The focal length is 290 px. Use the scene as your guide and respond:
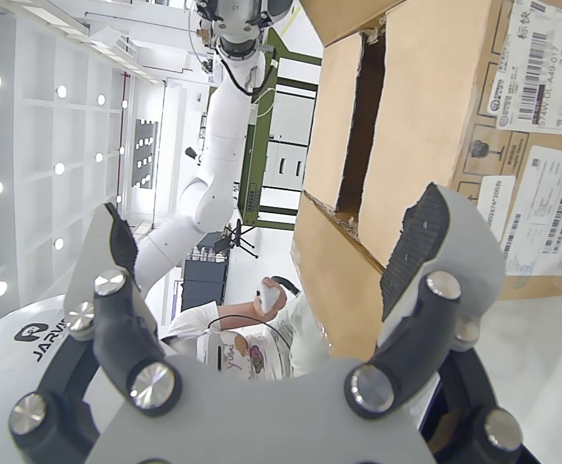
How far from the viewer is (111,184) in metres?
6.754

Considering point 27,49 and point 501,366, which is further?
point 27,49

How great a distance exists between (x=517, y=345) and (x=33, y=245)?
6427 mm

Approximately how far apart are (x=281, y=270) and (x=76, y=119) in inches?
206.70

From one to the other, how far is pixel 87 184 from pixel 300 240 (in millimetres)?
7008

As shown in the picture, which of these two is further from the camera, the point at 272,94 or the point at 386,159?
the point at 272,94

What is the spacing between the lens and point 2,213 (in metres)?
4.171

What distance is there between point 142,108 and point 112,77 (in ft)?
3.138

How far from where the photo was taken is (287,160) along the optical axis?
6.845 feet

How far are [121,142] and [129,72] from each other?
1719 millimetres

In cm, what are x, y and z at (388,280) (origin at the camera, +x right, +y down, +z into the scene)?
(3.5, 1.6, 9.9)

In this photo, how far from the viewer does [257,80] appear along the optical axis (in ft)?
1.679

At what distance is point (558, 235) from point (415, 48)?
0.194 metres

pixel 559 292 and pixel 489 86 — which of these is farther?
pixel 559 292

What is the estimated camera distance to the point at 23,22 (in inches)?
146.44

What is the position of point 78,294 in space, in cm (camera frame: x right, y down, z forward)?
(-5.7, 1.7, 8.0)

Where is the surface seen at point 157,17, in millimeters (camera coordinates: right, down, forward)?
(-2454, -4172, 4987)

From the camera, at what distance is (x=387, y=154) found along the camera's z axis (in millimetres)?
255

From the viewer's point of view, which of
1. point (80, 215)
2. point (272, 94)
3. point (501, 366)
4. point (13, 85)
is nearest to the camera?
point (501, 366)

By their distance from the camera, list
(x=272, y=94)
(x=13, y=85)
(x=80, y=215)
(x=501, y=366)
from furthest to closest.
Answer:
1. (x=80, y=215)
2. (x=13, y=85)
3. (x=272, y=94)
4. (x=501, y=366)

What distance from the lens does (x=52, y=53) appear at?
4.421 metres

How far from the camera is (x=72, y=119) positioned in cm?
520.8

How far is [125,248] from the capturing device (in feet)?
0.313
